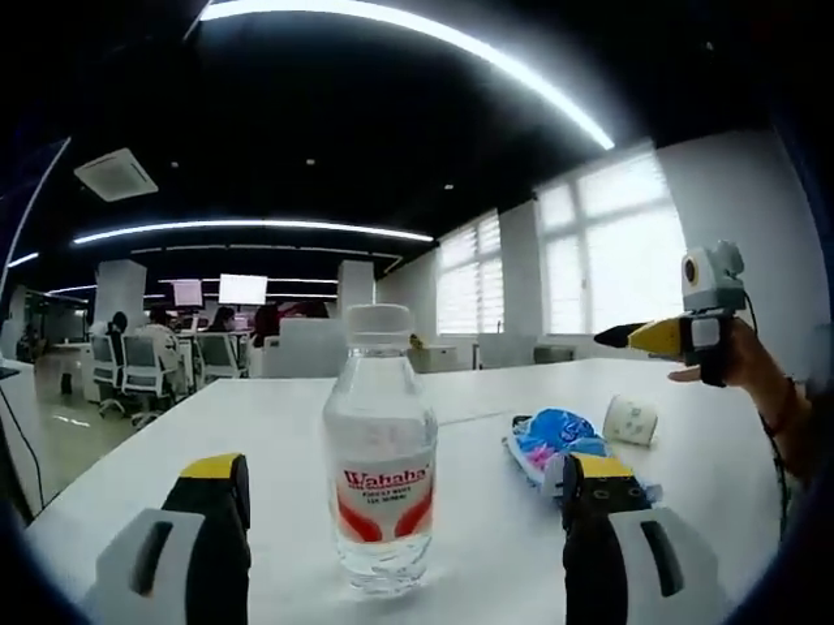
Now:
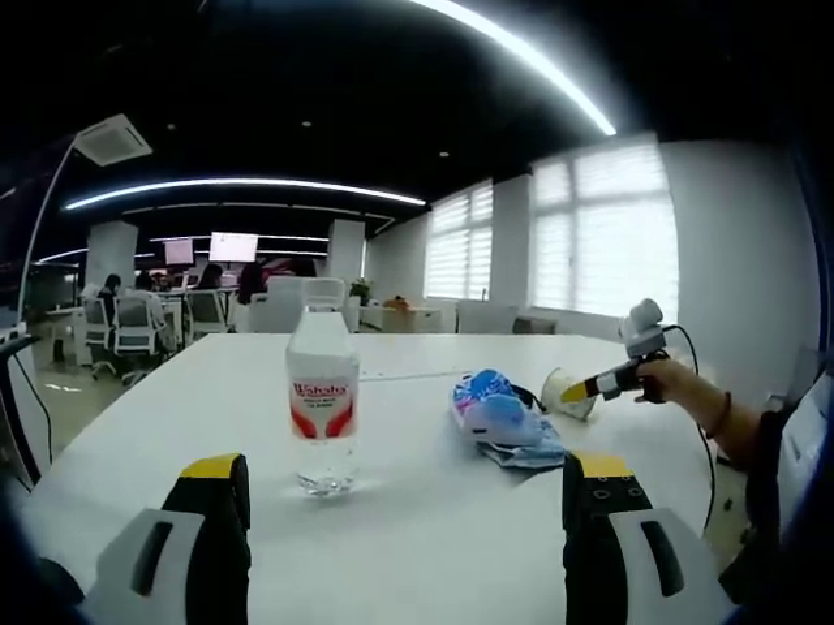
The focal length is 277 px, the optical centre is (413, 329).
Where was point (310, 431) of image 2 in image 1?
[373, 534]
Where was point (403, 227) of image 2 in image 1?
[411, 265]
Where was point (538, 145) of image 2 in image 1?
[540, 168]
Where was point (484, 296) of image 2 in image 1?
[499, 328]
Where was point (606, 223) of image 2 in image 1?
[615, 239]
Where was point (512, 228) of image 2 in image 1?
[522, 256]
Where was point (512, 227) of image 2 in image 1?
[522, 255]
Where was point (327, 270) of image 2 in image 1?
[338, 312]
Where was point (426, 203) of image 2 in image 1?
[434, 239]
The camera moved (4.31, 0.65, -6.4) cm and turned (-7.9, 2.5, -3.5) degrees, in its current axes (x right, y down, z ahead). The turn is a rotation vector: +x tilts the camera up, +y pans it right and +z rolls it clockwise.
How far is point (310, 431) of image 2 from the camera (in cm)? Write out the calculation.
Same point in image 1: (373, 534)
Lens distortion: too large to triangulate
Depth by eye ≈ 17.6 cm
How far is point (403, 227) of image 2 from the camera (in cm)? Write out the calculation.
Same point in image 1: (411, 265)
Lens distortion: small
With the camera's turn undone = (411, 265) rotated by (7.9, -2.5, 3.5) degrees = (404, 223)
Shift in y = 223 - 227 = -4 px, too small to triangulate
Depth by eye ≈ 568.1 cm
